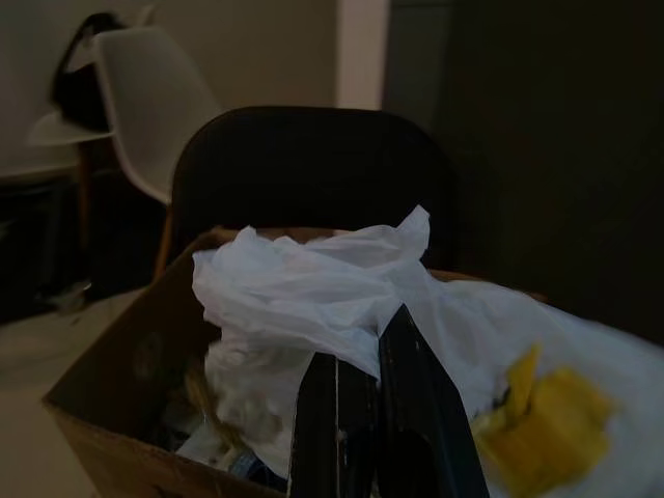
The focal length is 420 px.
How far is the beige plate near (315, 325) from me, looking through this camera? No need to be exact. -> I can't answer that: there isn't a beige plate in the photo.
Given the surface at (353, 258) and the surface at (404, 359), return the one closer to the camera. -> The surface at (404, 359).
